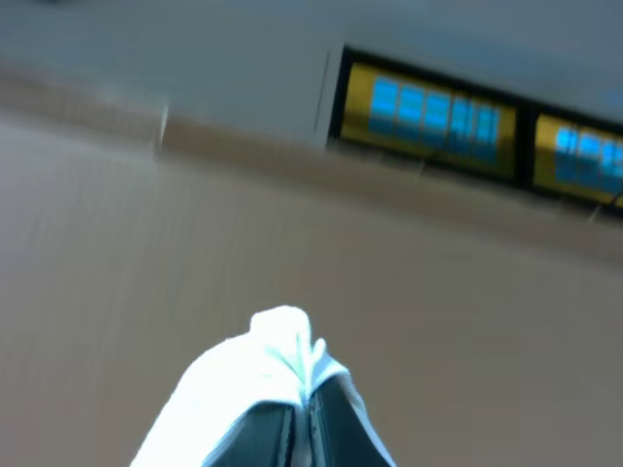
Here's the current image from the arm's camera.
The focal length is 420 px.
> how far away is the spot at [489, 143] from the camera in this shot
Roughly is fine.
around 2.0 m
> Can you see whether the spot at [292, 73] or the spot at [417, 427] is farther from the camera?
the spot at [292, 73]
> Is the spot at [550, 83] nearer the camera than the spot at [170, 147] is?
no
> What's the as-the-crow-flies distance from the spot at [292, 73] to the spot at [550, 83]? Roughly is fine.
around 1.2 m
